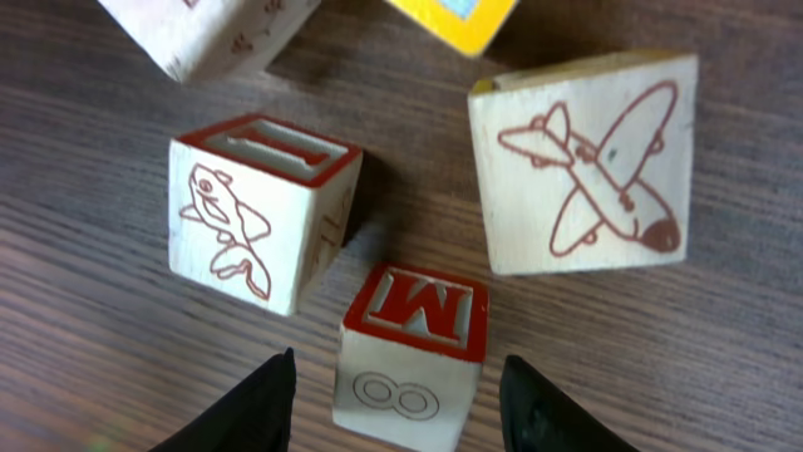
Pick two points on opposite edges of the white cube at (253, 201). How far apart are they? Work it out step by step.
True size: about 4.0 cm
Edge pixels: (223, 292), (280, 122)
Size in pixels = sqrt((280 - 223)^2 + (292 - 122)^2) = 179 px
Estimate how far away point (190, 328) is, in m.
0.138
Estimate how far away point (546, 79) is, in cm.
5.8
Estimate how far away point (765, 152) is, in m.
0.079
